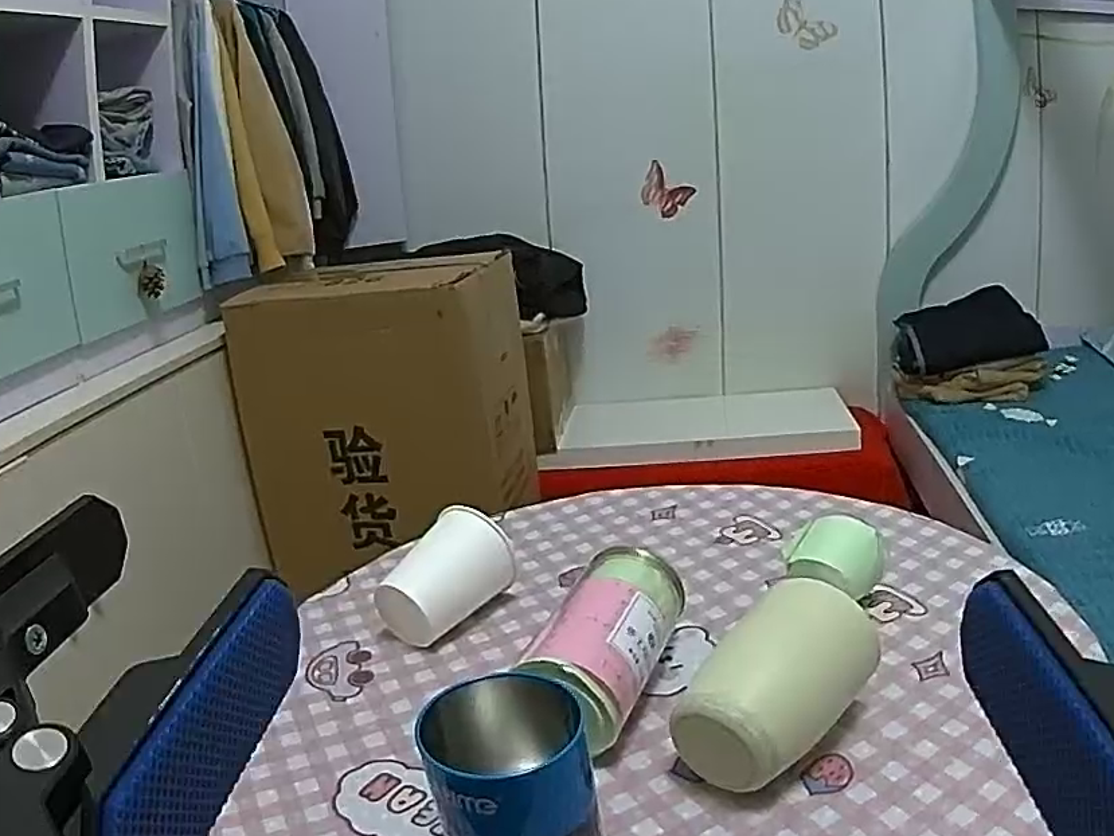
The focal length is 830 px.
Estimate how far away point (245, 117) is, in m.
1.387
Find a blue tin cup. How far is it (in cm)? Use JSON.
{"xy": [515, 805], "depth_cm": 26.0}
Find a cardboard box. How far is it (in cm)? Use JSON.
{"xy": [391, 398], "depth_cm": 125.1}
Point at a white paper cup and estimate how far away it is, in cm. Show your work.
Pixel: (442, 590)
Opposite edges: (411, 547), (482, 610)
Span in pixels = sqrt((482 - 411)^2 + (610 - 547)^2) = 95 px
Real span: about 6.4 cm
Depth = focal length * real span / span in pixels = 830 * 6.4 / 95 = 55.9 cm
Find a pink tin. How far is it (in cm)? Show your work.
Pixel: (610, 641)
Opposite edges: (559, 607), (652, 675)
Span in pixels = sqrt((652 - 559)^2 + (675 - 607)^2) = 115 px
Real span: about 6.3 cm
Depth = focal length * real span / span in pixels = 830 * 6.3 / 115 = 45.5 cm
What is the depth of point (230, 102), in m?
1.349
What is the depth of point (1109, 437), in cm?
136.9
